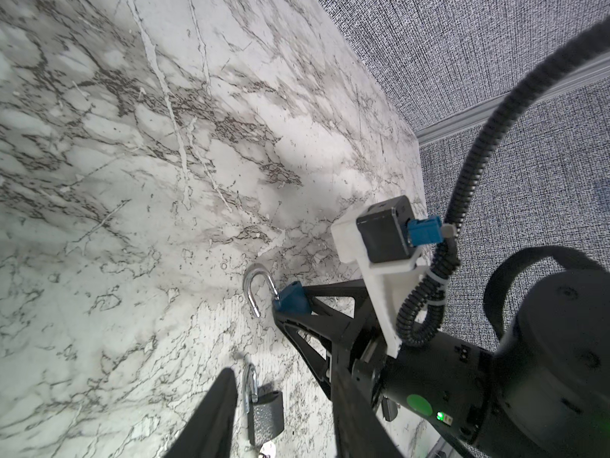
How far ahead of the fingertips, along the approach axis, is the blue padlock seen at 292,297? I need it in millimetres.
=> 134 millimetres
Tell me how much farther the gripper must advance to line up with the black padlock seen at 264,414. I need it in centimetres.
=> 6.3 centimetres
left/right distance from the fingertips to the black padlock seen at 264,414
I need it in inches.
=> left: 0.5 inches
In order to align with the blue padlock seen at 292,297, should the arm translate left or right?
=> right
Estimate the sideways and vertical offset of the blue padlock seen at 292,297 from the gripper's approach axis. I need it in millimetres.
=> right: 12 millimetres, then down: 73 millimetres
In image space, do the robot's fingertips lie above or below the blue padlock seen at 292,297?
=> below
